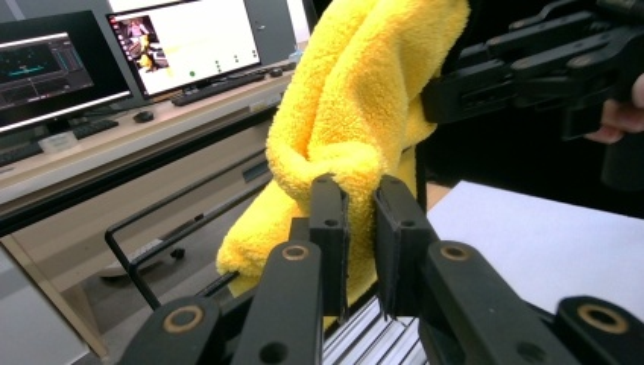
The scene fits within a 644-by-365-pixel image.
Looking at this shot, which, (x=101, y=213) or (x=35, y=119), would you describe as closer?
(x=101, y=213)

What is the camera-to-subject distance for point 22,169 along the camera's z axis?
3.343 feet

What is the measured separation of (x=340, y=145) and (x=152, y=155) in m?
0.932

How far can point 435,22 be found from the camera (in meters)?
0.134

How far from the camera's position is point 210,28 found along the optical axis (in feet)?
5.118

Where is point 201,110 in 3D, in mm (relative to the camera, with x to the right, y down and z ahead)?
(-480, -287, 1302)

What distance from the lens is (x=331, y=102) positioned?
4.77 inches

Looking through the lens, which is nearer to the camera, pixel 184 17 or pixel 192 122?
pixel 192 122

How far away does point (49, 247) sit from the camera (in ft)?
3.571

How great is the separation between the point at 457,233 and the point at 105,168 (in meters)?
1.129

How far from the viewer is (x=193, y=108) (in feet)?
4.298

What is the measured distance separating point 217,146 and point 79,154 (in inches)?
18.87

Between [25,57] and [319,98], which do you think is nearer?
[319,98]

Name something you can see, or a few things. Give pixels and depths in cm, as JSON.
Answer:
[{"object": "pale wooden desk", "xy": [114, 143], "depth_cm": 112.7}, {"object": "keyboard", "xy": [220, 84], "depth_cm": 163.0}]

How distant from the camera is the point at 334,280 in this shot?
80mm

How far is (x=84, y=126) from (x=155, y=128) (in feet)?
1.310

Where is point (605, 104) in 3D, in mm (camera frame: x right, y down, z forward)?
(149, -41, 173)

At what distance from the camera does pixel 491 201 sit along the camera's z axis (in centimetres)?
56.4
